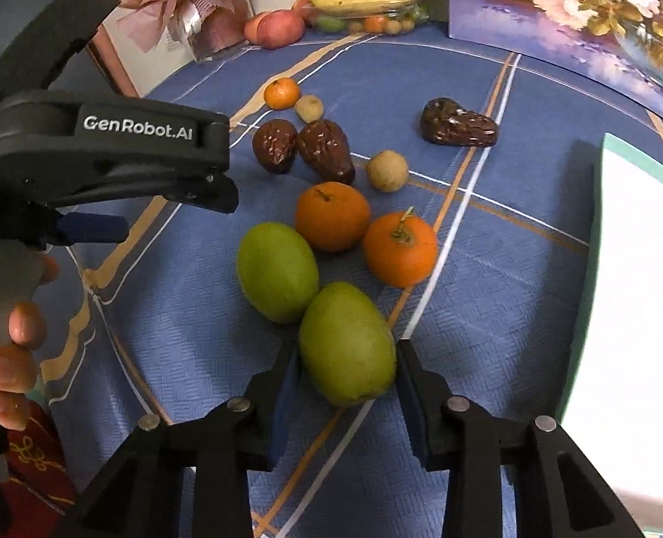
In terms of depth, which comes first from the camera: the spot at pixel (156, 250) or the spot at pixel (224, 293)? The spot at pixel (224, 293).
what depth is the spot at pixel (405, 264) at That's 12.8 cm.
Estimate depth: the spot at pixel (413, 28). 33.5 cm.
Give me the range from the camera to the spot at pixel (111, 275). Its depth is about 20.5 cm.
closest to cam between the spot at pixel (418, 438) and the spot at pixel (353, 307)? The spot at pixel (418, 438) is the nearer one.
